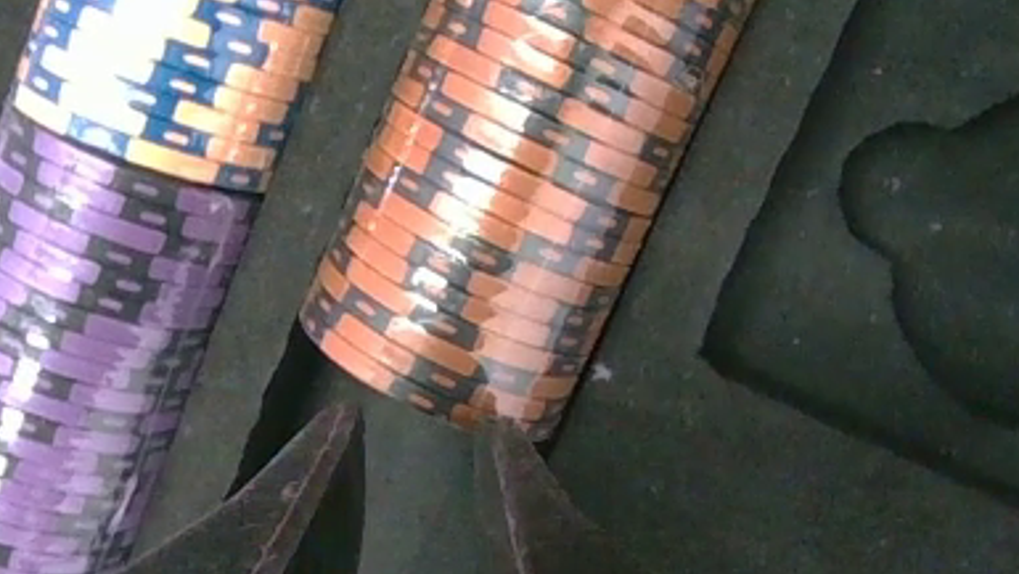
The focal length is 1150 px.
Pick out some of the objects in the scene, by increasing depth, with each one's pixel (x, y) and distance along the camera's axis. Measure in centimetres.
1. orange poker chip: [588, 136], 14.2 cm
2. orange poker chip: [541, 207], 14.3 cm
3. orange poker chip: [451, 194], 14.4 cm
4. orange poker chip: [406, 223], 14.6 cm
5. orange poker chip: [400, 345], 14.7 cm
6. orange poker chip: [416, 107], 14.7 cm
7. orange poker chip: [663, 146], 14.8 cm
8. orange poker chip: [358, 252], 15.0 cm
9. orange poker chip: [340, 271], 15.2 cm

